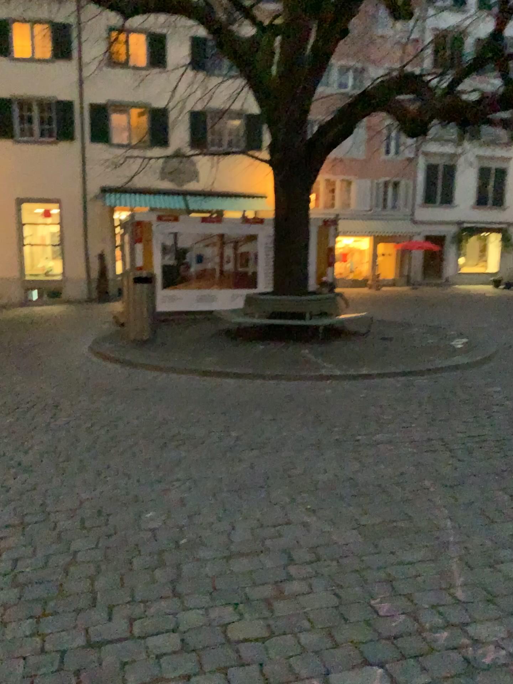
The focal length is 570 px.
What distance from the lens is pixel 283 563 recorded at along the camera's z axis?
2674mm

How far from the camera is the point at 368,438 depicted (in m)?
4.60

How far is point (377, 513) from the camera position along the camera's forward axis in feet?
10.6

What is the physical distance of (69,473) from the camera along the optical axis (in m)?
3.79

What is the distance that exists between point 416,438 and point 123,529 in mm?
2552

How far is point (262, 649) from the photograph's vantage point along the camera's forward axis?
209 cm

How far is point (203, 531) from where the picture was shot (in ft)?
9.80

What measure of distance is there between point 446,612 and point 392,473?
1.53 meters

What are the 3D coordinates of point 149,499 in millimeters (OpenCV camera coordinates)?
(-631, 985, 3387)

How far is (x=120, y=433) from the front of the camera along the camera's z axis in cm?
467

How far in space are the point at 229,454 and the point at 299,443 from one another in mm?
594

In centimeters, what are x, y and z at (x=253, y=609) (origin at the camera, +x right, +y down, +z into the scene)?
(-1, 112, 232)

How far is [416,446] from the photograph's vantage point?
4383 mm

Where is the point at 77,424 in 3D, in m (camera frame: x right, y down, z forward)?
(-1.51, 0.77, 4.82)

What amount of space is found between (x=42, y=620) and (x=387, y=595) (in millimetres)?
1418

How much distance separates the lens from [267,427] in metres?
4.90

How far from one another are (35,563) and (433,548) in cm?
193
